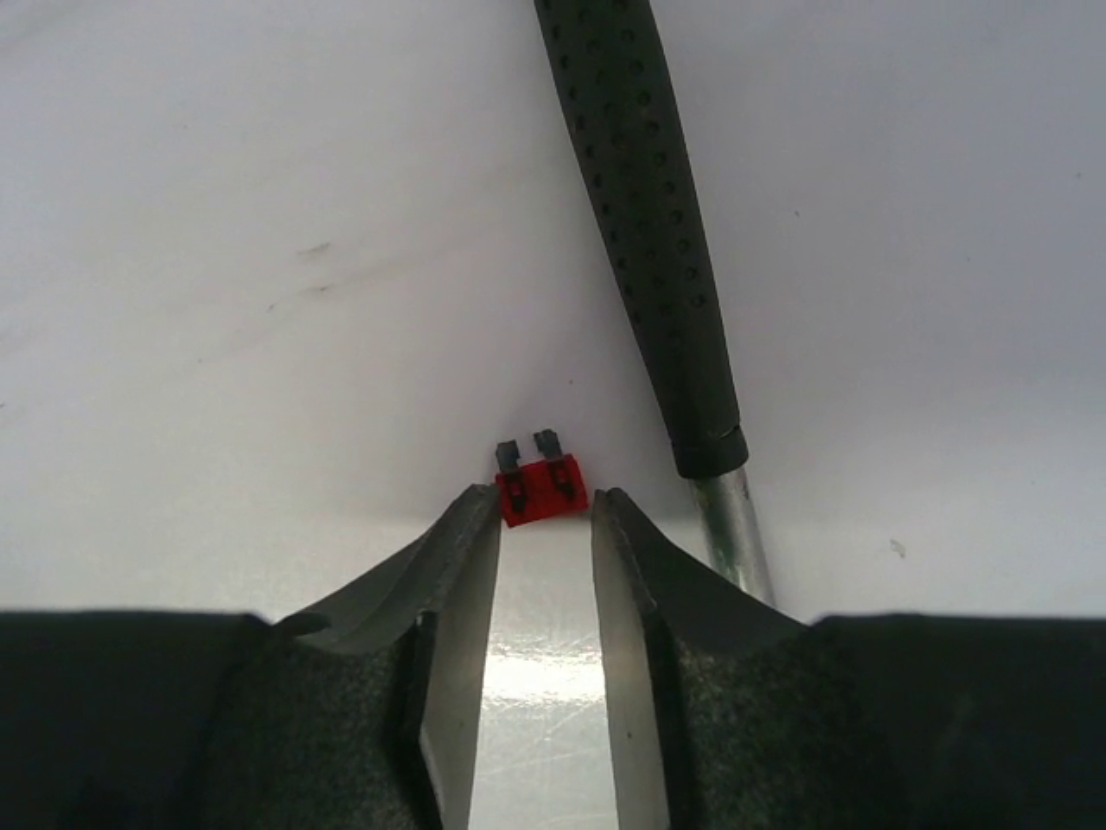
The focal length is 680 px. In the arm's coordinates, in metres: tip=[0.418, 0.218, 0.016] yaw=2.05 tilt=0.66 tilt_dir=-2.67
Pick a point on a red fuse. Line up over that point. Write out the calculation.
Red fuse: at (546, 488)
Where the gripper would land: (531, 501)
Error right in the picture ≈ 0.003 m
Error up in the picture ≈ 0.004 m
Picture right, in the arm's axes = (cos(yaw), sin(yaw)) = (cos(2.05), sin(2.05)) = (-0.461, 0.887)
Picture up, in the arm's axes = (-sin(yaw), cos(yaw)) = (-0.887, -0.461)
Move = error right × picture right + error up × picture up = 0.003 × (-0.461, 0.887) + 0.004 × (-0.887, -0.461) = (-0.005, 0.001) m
Target = tip + move = (0.418, 0.218) + (-0.005, 0.001) = (0.413, 0.219) m
Distance to move = √((-0.005)² + 0.001²) = 0.005 m
Lined up to begin with (within 0.02 m)? 0.005 < 0.02, so yes
